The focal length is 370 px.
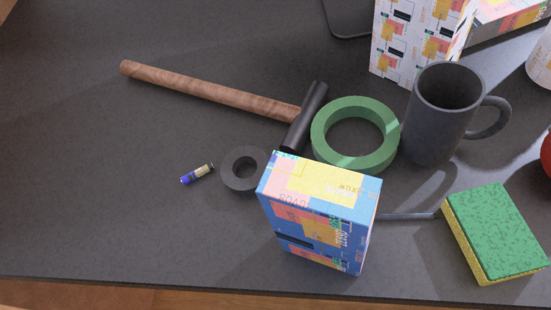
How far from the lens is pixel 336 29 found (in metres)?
0.563

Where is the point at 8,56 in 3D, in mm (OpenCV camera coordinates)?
(-491, -182, 673)

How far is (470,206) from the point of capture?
1.232 ft

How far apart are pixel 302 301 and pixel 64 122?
949 mm

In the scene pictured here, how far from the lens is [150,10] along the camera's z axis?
67.6cm

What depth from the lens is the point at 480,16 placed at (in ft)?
1.621

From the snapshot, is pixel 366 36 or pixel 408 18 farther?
pixel 366 36

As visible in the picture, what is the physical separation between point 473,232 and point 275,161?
0.222 metres

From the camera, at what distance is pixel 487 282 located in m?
0.348

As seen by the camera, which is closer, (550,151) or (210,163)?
(550,151)

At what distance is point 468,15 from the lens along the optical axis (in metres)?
0.396

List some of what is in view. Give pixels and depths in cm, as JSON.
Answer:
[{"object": "sponge", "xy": [492, 234], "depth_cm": 35.9}, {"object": "mug", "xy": [443, 127], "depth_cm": 36.8}, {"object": "battery", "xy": [197, 173], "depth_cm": 47.2}]

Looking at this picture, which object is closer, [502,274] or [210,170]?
[502,274]

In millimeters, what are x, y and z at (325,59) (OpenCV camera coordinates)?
(75, -143, 549)

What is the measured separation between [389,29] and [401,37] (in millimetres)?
17

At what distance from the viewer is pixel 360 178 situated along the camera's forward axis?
269 mm

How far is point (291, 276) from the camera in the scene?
1.309 ft

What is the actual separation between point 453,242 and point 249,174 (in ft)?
0.808
